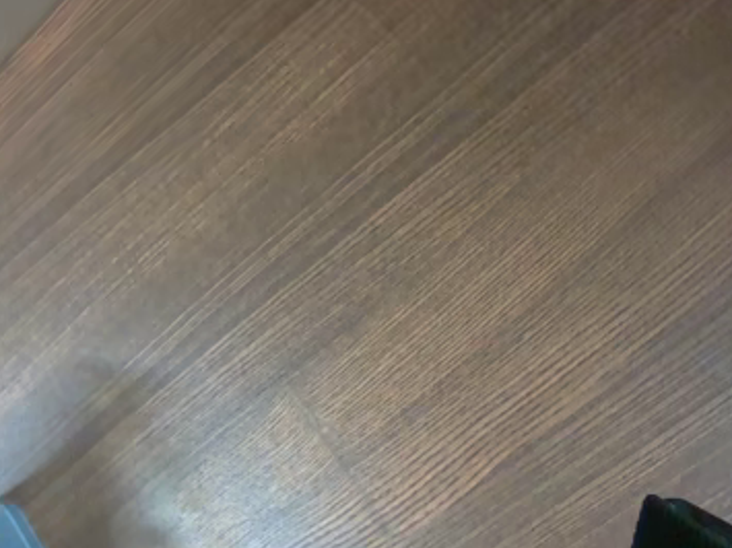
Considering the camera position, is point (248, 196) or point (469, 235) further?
point (248, 196)

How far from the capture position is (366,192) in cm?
36.7

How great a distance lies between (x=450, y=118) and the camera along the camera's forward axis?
0.360 metres

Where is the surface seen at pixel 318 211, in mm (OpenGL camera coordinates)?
(-27, 35, -371)

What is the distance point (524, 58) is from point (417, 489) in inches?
9.08

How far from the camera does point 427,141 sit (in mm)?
362

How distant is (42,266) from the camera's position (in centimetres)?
40.7

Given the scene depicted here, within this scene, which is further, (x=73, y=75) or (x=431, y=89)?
(x=73, y=75)

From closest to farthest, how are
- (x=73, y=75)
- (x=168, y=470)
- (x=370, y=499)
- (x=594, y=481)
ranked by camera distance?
(x=594, y=481) → (x=370, y=499) → (x=168, y=470) → (x=73, y=75)

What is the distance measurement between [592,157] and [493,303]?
88 millimetres

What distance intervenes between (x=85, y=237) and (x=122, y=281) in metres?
0.039

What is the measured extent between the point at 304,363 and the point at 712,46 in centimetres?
26.0

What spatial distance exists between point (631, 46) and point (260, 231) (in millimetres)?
216

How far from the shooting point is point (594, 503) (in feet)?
1.071

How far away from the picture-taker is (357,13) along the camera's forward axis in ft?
1.239

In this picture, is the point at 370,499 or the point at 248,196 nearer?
the point at 370,499

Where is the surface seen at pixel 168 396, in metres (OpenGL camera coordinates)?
(-0.115, -0.071, -0.380)

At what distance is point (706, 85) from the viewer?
1.097ft

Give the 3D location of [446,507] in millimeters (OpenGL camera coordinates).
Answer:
(40, -119, -341)

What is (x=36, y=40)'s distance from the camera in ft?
1.390

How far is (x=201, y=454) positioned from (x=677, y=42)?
13.01 inches

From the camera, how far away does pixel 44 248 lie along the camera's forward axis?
408 mm

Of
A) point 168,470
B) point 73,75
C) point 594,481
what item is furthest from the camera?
point 73,75
